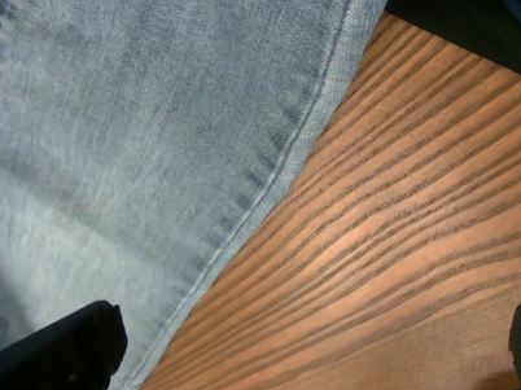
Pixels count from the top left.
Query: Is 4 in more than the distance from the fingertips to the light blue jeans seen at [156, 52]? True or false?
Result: false
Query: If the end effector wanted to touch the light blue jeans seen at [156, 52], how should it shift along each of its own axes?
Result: left 2.7 in; up 1.7 in; forward 4.3 in
